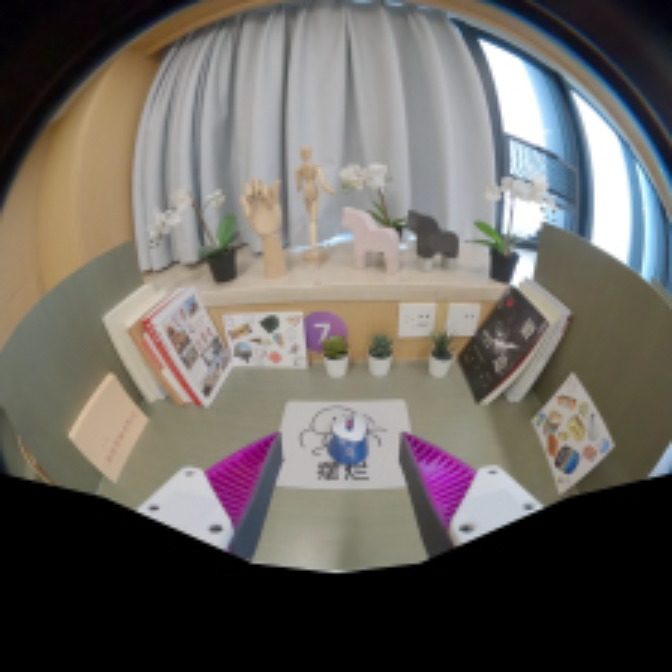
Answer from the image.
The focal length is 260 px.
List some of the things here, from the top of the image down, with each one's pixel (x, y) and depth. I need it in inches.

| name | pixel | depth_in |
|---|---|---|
| wooden mannequin | [310, 175] | 23.4 |
| potted white orchid | [352, 178] | 22.6 |
| wooden hand model | [259, 202] | 21.1 |
| pink horse figurine | [370, 235] | 23.1 |
| black horse figurine | [433, 241] | 22.8 |
| potted white orchid | [502, 247] | 21.0 |
| potted white orchid | [220, 250] | 23.9 |
| book | [559, 319] | 15.0 |
| book | [118, 322] | 17.5 |
| purple round sign | [319, 325] | 24.8 |
| book | [184, 334] | 20.6 |
| illustrated white card | [274, 340] | 25.5 |
| small potted succulent | [442, 346] | 22.7 |
| small potted succulent | [379, 349] | 23.5 |
| small potted succulent | [334, 349] | 23.8 |
| book | [493, 358] | 20.4 |
| illustrated white card | [304, 427] | 20.0 |

